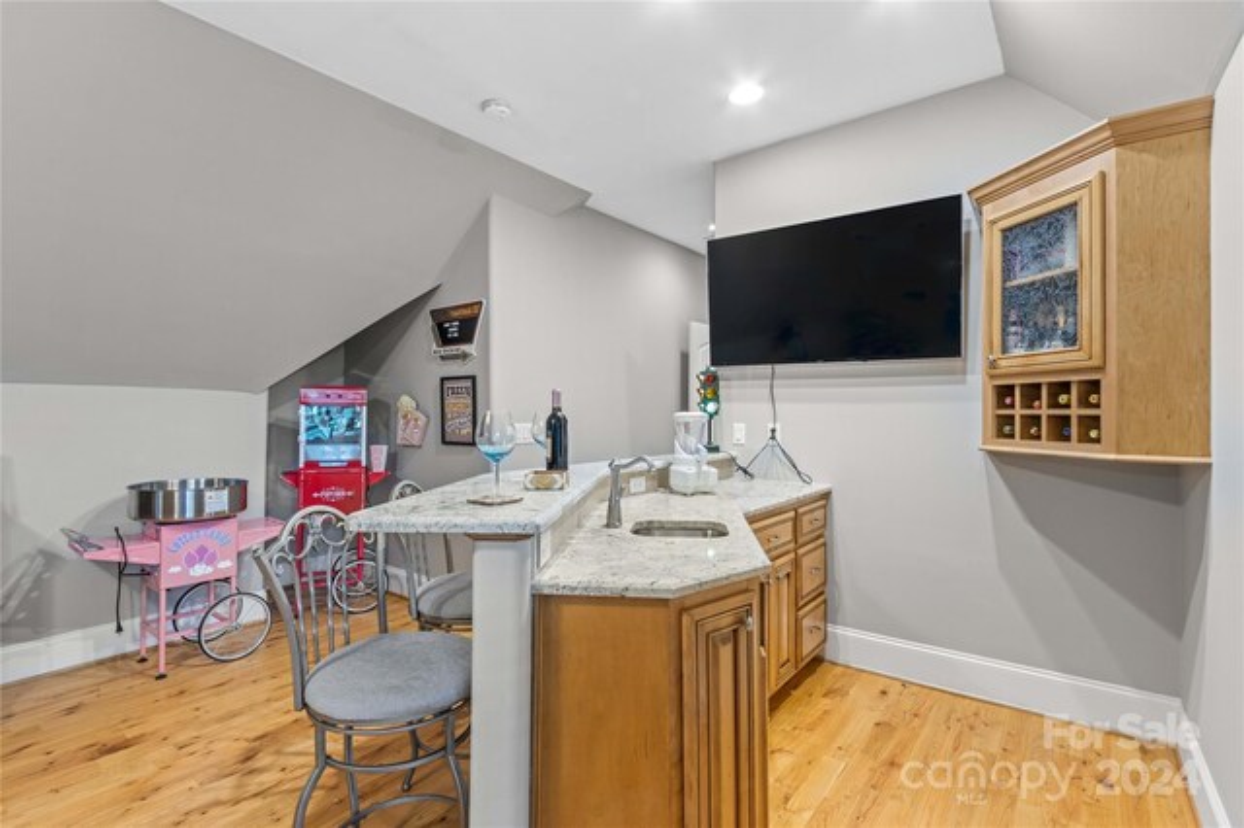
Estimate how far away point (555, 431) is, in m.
2.078
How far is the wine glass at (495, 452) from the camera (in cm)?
177.3
